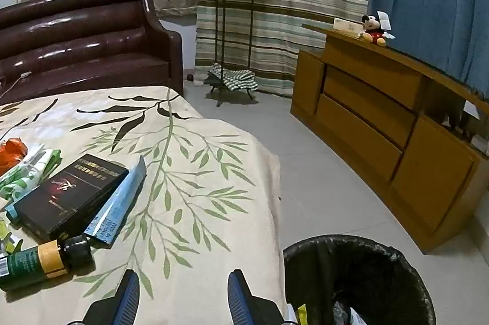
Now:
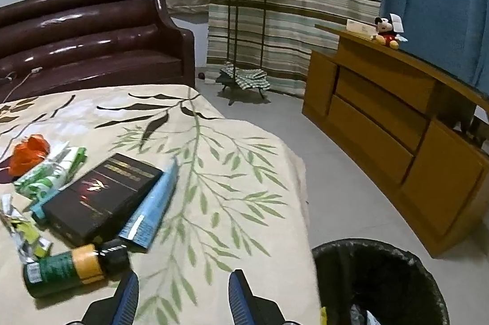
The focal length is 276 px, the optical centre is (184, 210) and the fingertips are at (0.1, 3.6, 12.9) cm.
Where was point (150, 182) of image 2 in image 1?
[115, 181]
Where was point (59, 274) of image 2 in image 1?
[24, 268]
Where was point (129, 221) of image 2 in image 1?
[94, 218]
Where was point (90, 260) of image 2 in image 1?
[53, 254]
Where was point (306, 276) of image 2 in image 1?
[267, 271]
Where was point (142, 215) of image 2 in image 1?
[106, 212]
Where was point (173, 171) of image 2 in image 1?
[138, 169]
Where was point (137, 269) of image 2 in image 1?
[99, 264]
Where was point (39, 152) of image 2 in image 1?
[16, 155]
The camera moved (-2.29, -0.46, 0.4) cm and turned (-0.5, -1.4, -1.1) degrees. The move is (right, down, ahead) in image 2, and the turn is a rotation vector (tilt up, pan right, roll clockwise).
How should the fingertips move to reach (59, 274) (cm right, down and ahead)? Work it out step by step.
Match in image 1: (24, 268)
Lens distortion: too large to triangulate
Depth ~ 15.0 cm
Right of the camera ~ -7.5 cm
Down from the camera ~ 3.9 cm
From the fingertips = (right, down, depth) - fingertips = (-7.5, 3.9, 15.0) - (0.1, 3.6, 12.9) = (-7.6, 0.3, 2.1) cm
Between the fingers? no
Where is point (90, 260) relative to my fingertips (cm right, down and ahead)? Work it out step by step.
Match in image 1: (53, 254)
Lens distortion: too large to triangulate
Depth ~ 15.8 cm
Right of the camera ~ -5.7 cm
Down from the camera ~ 3.0 cm
From the fingertips = (right, down, depth) - fingertips = (-5.7, 3.0, 15.8) - (0.1, 3.6, 12.9) = (-5.8, -0.6, 2.9) cm
Between the fingers? no
